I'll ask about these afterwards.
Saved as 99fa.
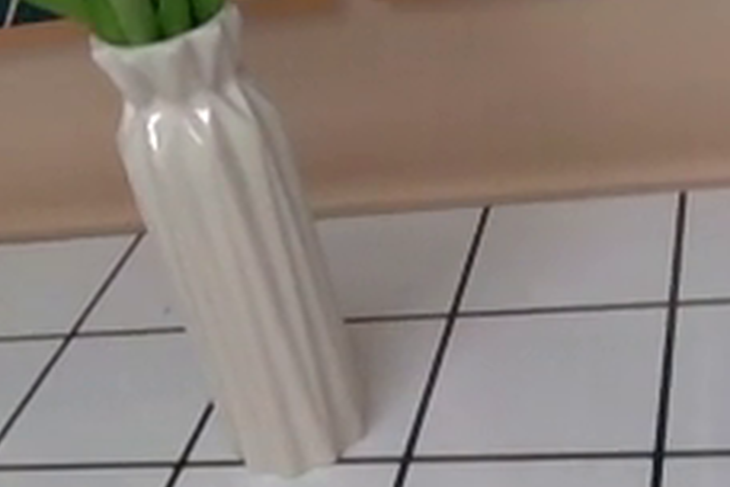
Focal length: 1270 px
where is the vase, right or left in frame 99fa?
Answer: Left.
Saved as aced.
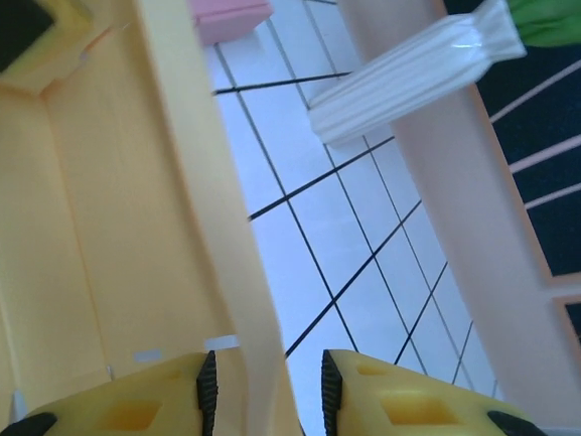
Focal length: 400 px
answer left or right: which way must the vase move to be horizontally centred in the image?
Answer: Left.
